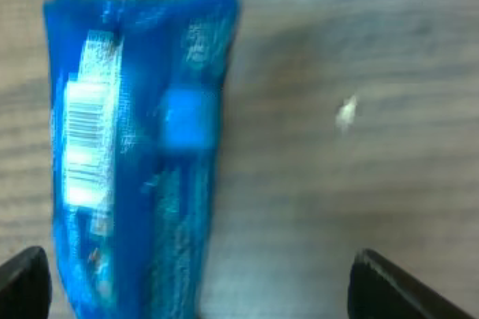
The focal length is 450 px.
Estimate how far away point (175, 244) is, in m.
0.133
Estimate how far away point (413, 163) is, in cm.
14.4
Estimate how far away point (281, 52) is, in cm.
14.4
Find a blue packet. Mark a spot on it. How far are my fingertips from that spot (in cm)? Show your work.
Where the fingertips would meet: at (196, 271), depth ≈ 9.5 cm
Blue packet: at (138, 48), depth ≈ 12.2 cm
Ahead = object depth − fingertip depth = 12.2 − 9.5 = 2.7 cm
Right of the fingertips ≈ -1.6 cm
Down from the fingertips ≈ -5.1 cm
Total distance = √(ahead² + right² + down²) = √(2.7² + (-1.6)² + (-5.1)²) = 6.0 cm
